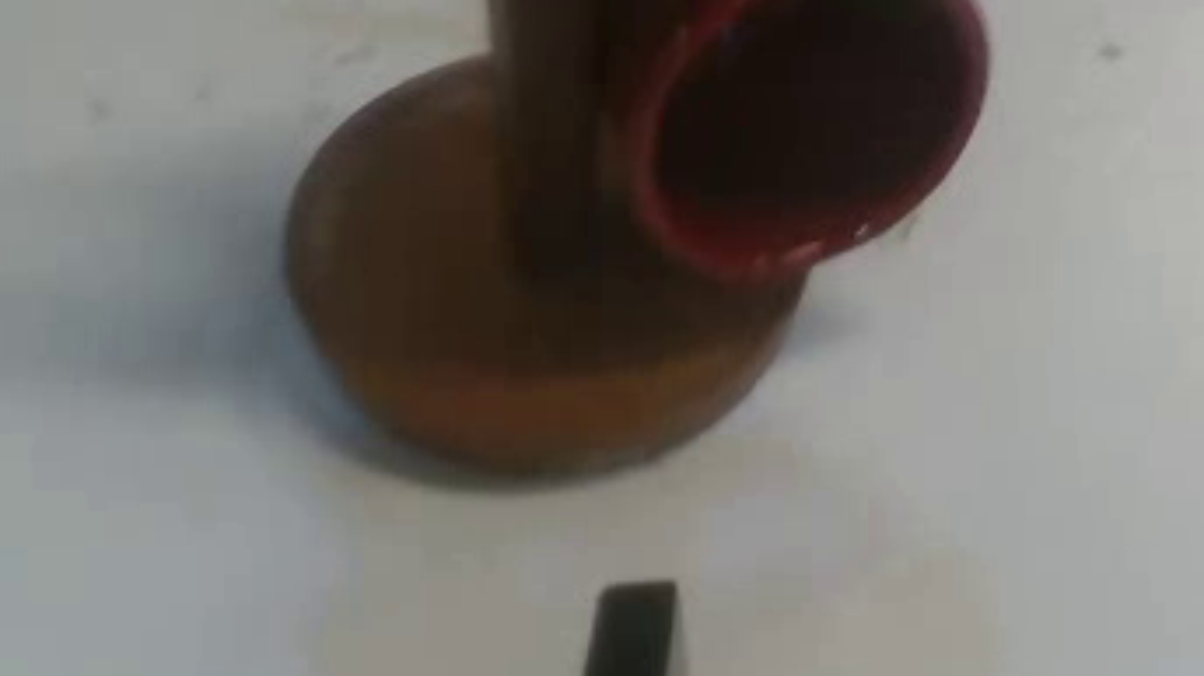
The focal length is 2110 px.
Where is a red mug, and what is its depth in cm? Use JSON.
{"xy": [799, 64], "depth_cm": 58.2}
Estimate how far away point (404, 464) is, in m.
0.557
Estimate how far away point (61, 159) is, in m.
0.625
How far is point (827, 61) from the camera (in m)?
0.576
